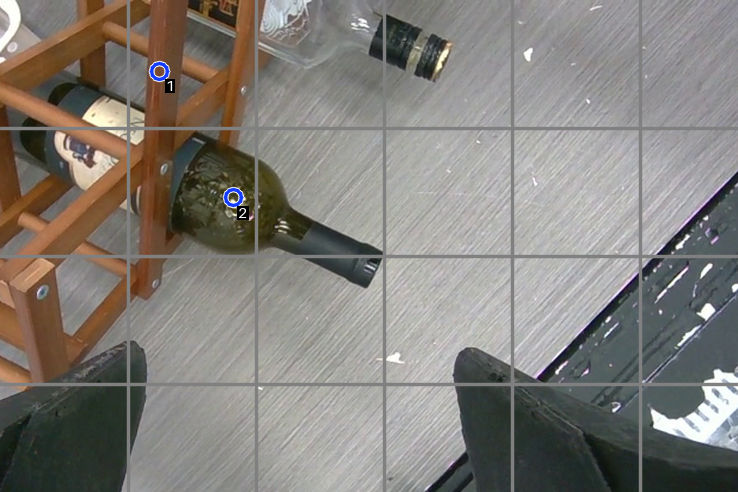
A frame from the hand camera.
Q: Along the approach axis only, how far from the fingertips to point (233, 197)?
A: 186 millimeters.
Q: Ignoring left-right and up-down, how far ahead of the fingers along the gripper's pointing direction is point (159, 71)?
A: 162 millimeters.
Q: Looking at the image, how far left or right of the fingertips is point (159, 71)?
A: Left 70 millimeters.
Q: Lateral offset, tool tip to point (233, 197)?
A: Left 46 millimeters.
